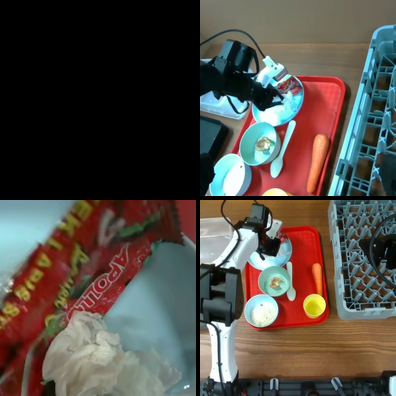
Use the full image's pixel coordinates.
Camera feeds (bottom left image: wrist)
Input: Estimate the camera's range to the red printed wrapper near (77, 286).
Output: 0.089 metres
Input: How far is the crumpled white tissue near (90, 364) from me, looking through this camera?
Output: 0.088 metres
Input: Work out how far the spot at pixel (147, 276) is from the camera's viewpoint.
Output: 0.098 metres
Input: How much distance separates the camera from the spot at pixel (132, 268)?
Output: 0.094 metres
Input: Range to the spot at pixel (60, 360)?
Output: 0.088 metres
Input: Tell me if the spot at pixel (70, 350) is beyond 0.07 metres from the camera.
Output: Yes
